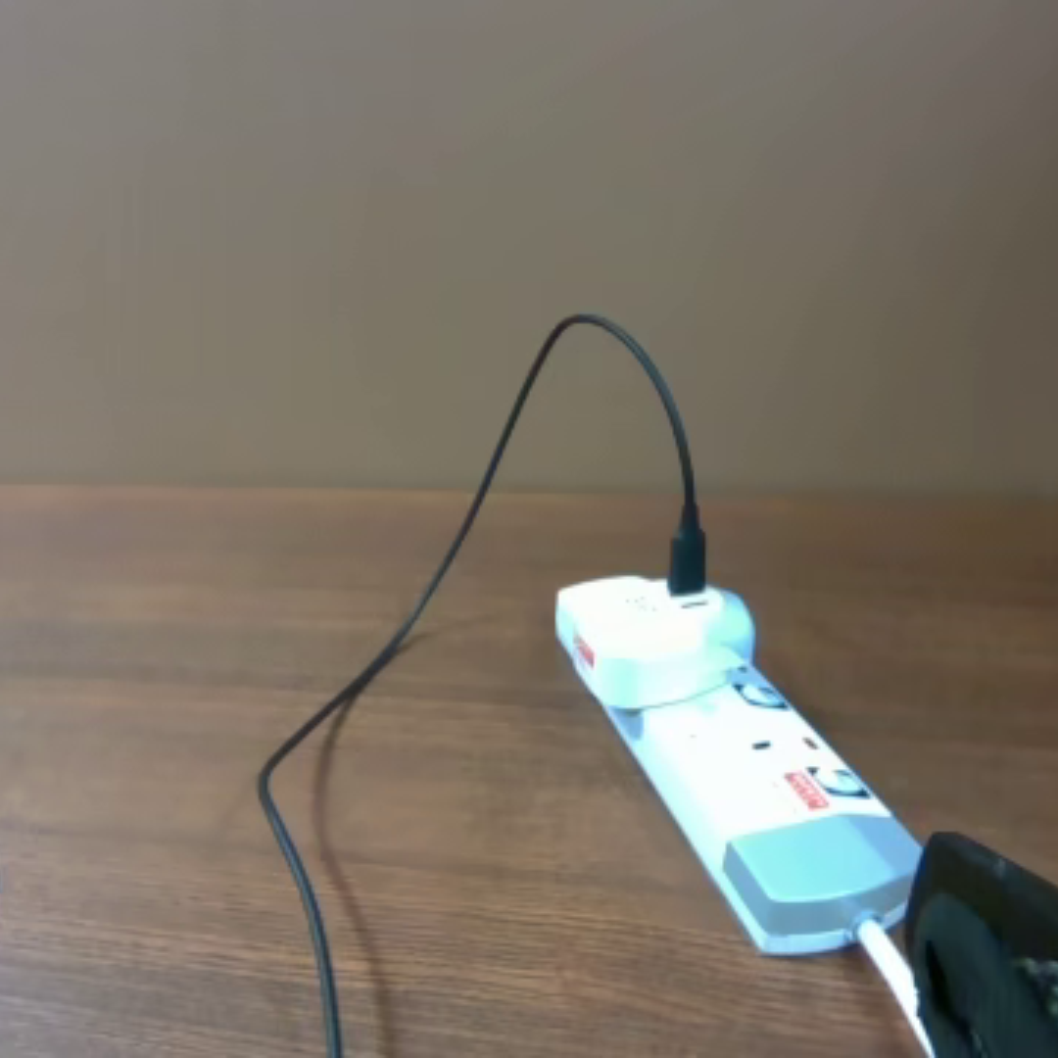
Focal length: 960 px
What's the overall length of the socket?
[A] 25.2 cm
[B] 15.2 cm
[C] 5.5 cm
[D] 9.2 cm
B
Is the breadth of the socket smaller than 4.8 cm?
[A] No
[B] Yes
A
I'd like the distance from the camera to the socket.
[A] 23.4 cm
[B] 35.5 cm
B
